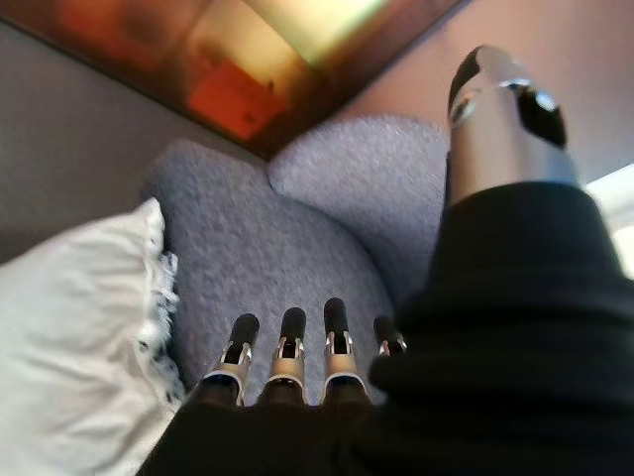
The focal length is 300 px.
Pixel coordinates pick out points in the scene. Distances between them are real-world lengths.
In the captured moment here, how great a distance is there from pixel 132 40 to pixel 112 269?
864 millimetres

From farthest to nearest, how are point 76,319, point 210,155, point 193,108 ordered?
1. point 193,108
2. point 210,155
3. point 76,319

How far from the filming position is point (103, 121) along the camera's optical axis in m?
0.845

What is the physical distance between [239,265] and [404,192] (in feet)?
1.463

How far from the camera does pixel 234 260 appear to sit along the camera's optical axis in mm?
436

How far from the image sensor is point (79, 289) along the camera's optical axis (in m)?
0.333

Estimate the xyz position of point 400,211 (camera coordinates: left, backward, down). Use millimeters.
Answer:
(-221, -739, -69)

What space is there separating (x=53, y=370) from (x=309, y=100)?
116.2cm

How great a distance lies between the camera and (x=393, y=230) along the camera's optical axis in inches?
30.38

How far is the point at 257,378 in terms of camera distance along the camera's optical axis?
1.266 feet

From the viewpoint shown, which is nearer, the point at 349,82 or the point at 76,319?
the point at 76,319

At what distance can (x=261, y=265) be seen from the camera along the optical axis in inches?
18.34

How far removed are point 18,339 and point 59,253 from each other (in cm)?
9.6

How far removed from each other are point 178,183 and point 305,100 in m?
0.902

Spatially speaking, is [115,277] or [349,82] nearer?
[115,277]

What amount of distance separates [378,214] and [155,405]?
1.929 feet

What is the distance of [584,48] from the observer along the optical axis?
78.9cm

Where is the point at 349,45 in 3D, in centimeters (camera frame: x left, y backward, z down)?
(-13.4, -104.9, -67.1)

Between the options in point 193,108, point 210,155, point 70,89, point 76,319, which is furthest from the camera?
point 193,108

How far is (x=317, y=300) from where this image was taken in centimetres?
53.2

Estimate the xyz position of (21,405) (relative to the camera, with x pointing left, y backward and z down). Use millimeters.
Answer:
(271, -281, 155)

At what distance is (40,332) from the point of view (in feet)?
1.002

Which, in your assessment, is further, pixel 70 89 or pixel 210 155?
pixel 70 89
